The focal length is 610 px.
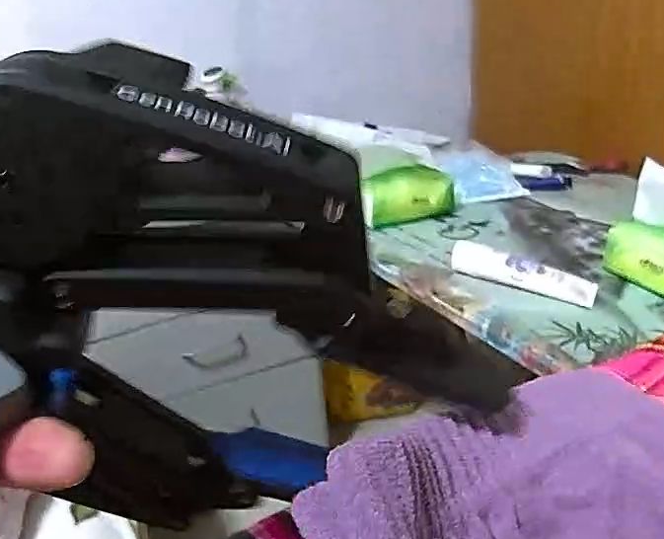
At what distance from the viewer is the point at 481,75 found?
4.889 ft

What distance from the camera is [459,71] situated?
1.52 meters

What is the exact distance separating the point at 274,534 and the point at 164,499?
40 millimetres

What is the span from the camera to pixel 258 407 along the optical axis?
3.328 feet

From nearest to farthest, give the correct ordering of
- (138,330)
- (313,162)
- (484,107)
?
(313,162) < (138,330) < (484,107)

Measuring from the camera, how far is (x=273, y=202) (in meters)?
0.12

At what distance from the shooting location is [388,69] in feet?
4.76

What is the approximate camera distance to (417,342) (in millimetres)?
136

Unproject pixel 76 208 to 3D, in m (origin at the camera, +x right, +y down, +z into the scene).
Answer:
(-0.049, -0.014, 0.111)

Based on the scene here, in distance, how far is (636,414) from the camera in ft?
0.52

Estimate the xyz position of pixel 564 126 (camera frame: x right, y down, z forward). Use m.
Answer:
(0.495, -0.332, 1.254)

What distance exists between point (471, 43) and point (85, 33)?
92.5cm

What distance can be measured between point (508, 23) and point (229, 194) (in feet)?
4.67

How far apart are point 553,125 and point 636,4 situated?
0.37m

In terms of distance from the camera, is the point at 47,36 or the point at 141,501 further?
the point at 47,36

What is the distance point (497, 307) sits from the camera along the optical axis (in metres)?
0.57

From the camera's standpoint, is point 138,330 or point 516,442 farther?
point 138,330

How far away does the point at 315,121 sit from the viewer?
1225 millimetres

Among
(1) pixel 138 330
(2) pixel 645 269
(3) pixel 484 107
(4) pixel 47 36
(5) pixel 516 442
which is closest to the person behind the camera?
(5) pixel 516 442

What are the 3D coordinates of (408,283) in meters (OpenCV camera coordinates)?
(0.079, 0.014, 0.630)

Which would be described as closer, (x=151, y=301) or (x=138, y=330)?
(x=151, y=301)

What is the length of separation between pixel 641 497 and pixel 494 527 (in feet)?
0.14

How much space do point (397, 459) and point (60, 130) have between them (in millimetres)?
98
